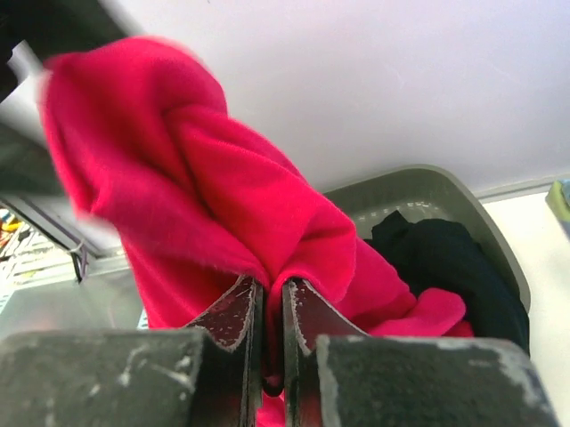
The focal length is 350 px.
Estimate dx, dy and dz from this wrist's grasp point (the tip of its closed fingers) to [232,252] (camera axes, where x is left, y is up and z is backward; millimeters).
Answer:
(14, 8, 35)

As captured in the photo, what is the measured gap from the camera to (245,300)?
0.10 metres

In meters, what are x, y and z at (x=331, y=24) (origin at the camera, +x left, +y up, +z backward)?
(-0.050, 0.204, -0.368)

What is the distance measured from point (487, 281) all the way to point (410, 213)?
0.590 feet

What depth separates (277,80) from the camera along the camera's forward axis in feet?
1.37

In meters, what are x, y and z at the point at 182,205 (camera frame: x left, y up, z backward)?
(0.033, 0.003, -0.113)

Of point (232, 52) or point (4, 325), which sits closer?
point (232, 52)

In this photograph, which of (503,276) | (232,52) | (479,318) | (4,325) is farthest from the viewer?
(4,325)

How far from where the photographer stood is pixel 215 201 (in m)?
0.12

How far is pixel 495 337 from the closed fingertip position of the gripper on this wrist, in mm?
231

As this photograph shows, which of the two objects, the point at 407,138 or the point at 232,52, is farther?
the point at 407,138

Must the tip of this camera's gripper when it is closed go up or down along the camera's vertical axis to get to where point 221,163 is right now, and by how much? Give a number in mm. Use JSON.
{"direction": "up", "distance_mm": 38}

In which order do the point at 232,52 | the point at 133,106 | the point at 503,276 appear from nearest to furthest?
the point at 133,106
the point at 503,276
the point at 232,52

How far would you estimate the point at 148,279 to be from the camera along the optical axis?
4.86 inches

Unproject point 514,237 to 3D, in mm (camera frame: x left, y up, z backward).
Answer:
(-281, -26, -422)

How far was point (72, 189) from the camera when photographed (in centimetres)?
10.2

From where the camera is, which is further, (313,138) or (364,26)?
(313,138)

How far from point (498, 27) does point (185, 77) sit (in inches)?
15.44

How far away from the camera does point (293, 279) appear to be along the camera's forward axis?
113mm

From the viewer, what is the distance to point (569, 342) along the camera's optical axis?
0.34 m

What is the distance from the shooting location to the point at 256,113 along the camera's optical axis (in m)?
0.45

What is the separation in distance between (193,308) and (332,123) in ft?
1.26

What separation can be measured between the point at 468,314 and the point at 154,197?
0.974 feet

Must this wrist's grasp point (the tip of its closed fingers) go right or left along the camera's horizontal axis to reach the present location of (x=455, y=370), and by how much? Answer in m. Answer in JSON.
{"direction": "right", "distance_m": 0.019}

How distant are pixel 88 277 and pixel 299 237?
64.7cm

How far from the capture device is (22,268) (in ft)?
2.41

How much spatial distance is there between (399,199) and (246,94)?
256 millimetres
